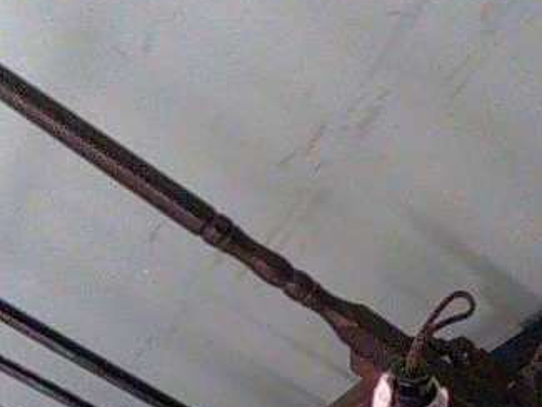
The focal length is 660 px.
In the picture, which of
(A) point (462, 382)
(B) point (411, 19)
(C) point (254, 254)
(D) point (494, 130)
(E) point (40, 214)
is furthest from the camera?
(E) point (40, 214)

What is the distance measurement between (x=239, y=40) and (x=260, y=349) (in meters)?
0.236

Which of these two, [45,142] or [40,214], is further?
[40,214]

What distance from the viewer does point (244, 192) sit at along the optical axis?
401 mm

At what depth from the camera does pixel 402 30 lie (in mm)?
318

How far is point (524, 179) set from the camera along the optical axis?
0.345 metres

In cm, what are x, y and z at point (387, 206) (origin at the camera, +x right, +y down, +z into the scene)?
(6.8, 0.2, 38.0)

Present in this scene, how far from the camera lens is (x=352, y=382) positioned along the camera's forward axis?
48.2 cm

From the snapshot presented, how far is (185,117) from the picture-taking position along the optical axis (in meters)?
0.381

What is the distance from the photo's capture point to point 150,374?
21.17 inches

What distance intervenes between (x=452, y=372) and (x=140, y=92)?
0.734ft

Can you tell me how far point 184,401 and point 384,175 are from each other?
0.290 meters

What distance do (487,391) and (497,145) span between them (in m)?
0.128

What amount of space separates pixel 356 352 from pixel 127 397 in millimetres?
337

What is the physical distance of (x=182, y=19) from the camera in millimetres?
347

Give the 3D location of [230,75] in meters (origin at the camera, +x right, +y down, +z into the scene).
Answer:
(-0.020, -0.066, 0.357)

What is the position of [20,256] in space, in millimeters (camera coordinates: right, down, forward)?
(-174, 38, 489)

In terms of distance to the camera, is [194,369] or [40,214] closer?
[40,214]

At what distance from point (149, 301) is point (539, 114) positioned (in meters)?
0.298

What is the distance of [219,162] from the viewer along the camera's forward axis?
1.288 ft

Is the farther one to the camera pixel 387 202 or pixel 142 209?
pixel 142 209

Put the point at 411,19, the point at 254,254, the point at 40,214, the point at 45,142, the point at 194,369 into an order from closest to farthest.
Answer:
1. the point at 254,254
2. the point at 411,19
3. the point at 45,142
4. the point at 40,214
5. the point at 194,369

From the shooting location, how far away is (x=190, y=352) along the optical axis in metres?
0.508
